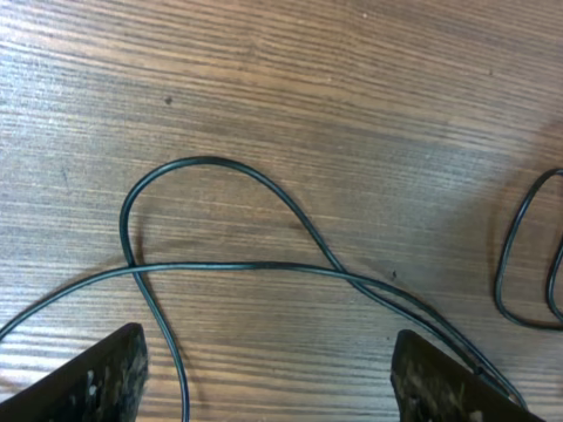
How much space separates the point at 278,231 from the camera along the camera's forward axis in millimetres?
189

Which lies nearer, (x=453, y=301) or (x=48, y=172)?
(x=48, y=172)

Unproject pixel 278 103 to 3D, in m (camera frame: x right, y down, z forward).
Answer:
(-0.001, -0.050, 0.177)

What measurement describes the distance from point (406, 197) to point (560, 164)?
94 mm

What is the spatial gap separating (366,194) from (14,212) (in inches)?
6.41

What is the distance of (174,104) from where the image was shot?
0.550 ft

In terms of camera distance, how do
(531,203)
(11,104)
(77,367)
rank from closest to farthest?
(77,367)
(11,104)
(531,203)

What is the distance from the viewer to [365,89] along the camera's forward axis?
184 mm

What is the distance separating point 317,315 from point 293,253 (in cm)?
3.8

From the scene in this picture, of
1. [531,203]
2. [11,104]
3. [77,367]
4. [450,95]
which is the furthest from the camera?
[531,203]

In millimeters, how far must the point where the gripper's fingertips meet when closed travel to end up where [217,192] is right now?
98

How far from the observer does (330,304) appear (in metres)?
0.20

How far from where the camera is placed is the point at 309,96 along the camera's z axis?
179 mm

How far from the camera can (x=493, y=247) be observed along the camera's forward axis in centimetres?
21.6

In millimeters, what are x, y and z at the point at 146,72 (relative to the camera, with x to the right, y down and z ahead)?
(-59, -60, 163)

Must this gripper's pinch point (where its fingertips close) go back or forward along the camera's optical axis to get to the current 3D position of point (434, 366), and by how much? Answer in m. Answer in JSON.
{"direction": "back", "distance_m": 0.021}

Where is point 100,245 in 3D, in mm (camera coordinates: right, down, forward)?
(-83, 16, 173)

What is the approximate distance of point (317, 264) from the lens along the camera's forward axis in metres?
0.20

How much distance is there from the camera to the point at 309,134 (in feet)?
0.60

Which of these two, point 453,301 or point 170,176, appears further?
point 453,301

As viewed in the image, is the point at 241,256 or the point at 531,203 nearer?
the point at 241,256

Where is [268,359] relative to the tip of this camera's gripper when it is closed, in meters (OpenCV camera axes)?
(-0.005, 0.045, 0.106)

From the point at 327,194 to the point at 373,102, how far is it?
5.0cm

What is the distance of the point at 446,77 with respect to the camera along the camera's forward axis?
0.19 metres

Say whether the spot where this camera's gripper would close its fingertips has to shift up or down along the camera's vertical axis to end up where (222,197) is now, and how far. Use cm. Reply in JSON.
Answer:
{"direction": "up", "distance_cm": 4.0}

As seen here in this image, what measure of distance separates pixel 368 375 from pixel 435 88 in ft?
0.52

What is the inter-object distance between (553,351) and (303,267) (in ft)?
0.58
